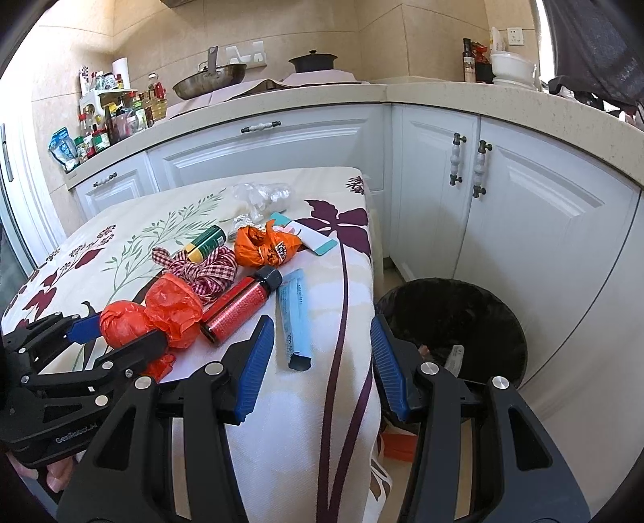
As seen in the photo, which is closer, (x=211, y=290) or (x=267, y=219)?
(x=211, y=290)

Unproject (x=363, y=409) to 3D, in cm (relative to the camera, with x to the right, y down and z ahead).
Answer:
(2.1, 7.8, 11.1)

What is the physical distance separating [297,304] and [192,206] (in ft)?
1.042

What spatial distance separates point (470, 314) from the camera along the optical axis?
41.1 centimetres

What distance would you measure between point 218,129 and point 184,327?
0.692 meters

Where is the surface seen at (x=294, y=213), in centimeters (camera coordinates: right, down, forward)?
(-3.5, -5.5, 29.5)

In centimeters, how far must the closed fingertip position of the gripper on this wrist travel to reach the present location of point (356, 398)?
4.2

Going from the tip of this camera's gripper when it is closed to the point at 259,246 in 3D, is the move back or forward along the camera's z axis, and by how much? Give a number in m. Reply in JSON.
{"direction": "forward", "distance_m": 0.063}

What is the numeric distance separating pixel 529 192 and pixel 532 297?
18.4 cm

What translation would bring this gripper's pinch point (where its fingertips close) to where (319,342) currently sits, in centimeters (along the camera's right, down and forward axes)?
(-0.3, 1.4, 1.7)

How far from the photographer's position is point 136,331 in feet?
0.376

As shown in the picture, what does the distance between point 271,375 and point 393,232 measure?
2.919 ft

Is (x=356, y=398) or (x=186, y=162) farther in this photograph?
(x=186, y=162)

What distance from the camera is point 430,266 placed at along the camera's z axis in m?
0.708

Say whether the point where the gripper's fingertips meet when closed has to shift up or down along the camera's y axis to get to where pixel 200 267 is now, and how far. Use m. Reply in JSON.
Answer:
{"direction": "up", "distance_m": 0.030}

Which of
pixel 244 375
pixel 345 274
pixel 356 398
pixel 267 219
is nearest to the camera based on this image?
pixel 244 375

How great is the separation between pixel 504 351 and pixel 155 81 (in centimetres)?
145.4

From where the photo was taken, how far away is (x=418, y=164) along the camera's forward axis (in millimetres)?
639

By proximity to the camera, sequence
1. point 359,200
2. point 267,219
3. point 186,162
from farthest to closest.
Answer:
point 186,162 → point 359,200 → point 267,219

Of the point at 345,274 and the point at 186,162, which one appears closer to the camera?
the point at 345,274

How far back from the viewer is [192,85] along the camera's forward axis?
2.166 feet

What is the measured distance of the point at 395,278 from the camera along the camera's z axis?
0.990m

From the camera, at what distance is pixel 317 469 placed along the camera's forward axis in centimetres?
8.6

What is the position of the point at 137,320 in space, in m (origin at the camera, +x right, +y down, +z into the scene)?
(-0.116, 0.038, 0.120)

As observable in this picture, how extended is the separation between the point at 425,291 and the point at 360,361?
341 mm

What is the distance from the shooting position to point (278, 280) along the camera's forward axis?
184 millimetres

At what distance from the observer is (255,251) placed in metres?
0.188
